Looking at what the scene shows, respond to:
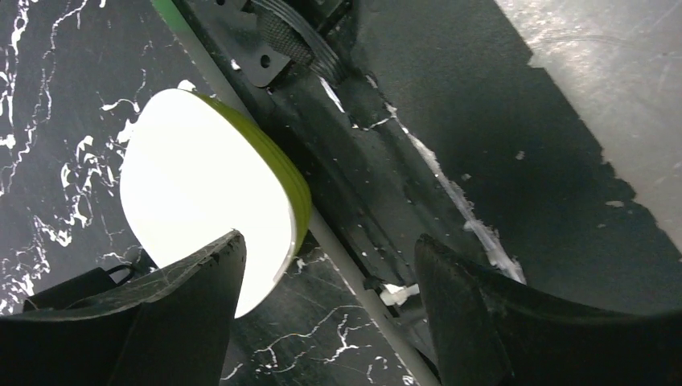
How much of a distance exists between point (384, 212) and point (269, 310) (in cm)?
11.3

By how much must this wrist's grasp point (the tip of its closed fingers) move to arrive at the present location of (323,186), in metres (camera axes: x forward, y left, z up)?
(0.041, 0.004, 0.023)

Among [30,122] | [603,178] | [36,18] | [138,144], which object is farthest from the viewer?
[30,122]

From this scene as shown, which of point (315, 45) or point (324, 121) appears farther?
point (324, 121)

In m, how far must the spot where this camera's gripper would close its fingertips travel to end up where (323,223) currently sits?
0.047

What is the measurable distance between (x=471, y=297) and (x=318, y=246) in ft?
0.394

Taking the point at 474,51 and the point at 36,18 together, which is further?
the point at 36,18

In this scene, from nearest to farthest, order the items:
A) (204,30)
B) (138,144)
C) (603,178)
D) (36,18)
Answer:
(603,178)
(138,144)
(204,30)
(36,18)

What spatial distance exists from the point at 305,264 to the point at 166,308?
0.132 m

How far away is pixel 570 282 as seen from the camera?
14.3 centimetres

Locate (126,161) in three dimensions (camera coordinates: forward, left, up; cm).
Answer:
(17.8, 10.7, 1.8)

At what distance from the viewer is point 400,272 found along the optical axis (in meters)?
0.183

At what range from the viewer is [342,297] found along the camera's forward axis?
20.3cm

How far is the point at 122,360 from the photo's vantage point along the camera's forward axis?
0.207 feet

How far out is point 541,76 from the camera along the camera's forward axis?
129mm

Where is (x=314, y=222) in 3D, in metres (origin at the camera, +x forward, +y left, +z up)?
(0.198, 0.012, -0.015)

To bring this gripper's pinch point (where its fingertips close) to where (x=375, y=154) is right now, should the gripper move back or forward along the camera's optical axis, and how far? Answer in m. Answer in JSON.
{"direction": "forward", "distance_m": 0.021}

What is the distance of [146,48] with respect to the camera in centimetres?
21.9

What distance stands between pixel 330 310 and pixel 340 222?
0.188 ft

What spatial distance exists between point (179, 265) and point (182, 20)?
16.7cm

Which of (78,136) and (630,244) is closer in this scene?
(630,244)

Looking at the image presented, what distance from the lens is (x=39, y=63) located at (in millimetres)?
277

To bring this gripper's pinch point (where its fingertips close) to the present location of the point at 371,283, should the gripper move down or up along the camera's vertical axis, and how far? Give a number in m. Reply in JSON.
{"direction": "down", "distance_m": 0.031}

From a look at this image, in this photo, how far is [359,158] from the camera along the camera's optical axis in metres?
0.175

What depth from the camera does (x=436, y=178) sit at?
0.521ft

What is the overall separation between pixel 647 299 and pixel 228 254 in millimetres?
161

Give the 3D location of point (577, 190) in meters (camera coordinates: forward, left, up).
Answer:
(0.134, -0.094, 0.002)
